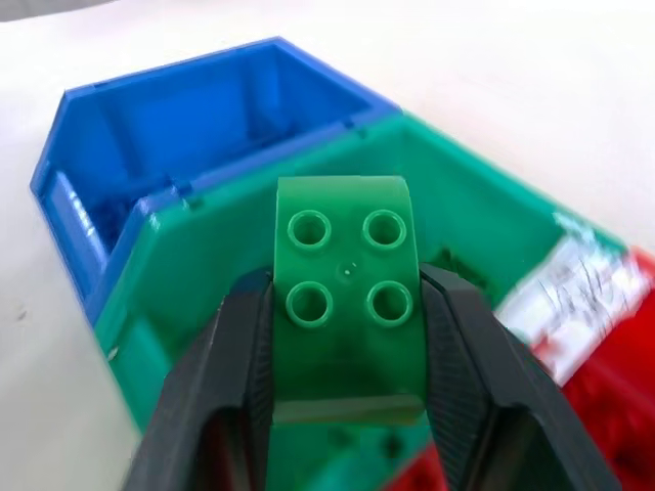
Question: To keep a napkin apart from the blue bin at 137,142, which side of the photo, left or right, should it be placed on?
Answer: right

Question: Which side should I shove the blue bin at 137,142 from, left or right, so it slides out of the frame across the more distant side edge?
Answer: left

